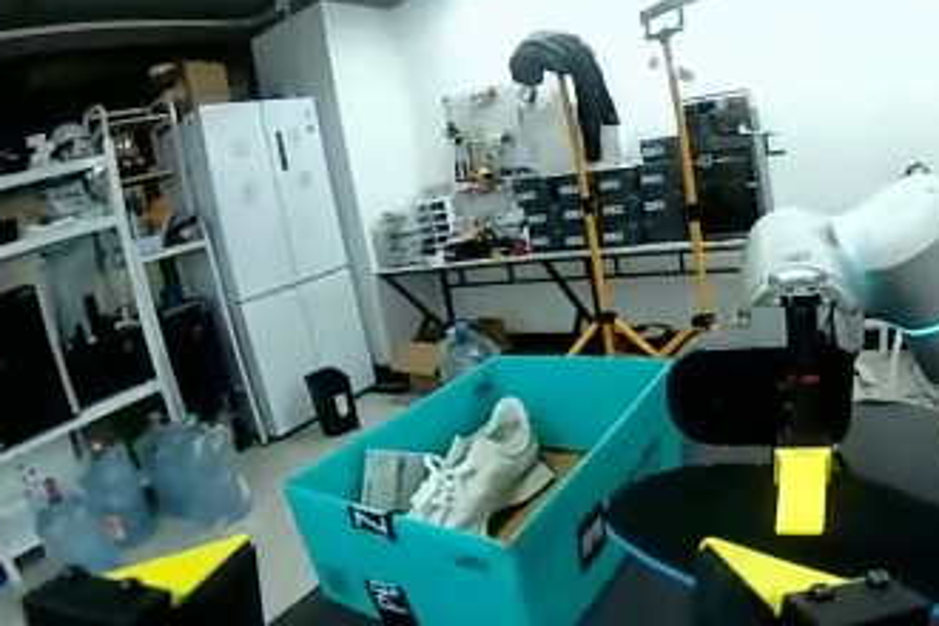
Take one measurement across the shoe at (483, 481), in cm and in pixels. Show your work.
Real size ≈ 10.1 cm
Opposite edges: (452, 442), (504, 507)
Size in pixels = √((504 - 452)² + (507 - 442)²) = 83 px
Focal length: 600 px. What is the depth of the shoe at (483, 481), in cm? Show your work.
Distance from the camera = focal length × real size / size in pixels = 600 × 10.1 / 83 = 73.0 cm
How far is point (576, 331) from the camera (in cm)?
361.3
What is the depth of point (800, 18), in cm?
245.3
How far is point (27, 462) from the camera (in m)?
2.464
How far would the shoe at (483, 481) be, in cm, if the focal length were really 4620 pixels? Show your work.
Distance from the camera = focal length × real size / size in pixels = 4620 × 10.1 / 83 = 562.2 cm
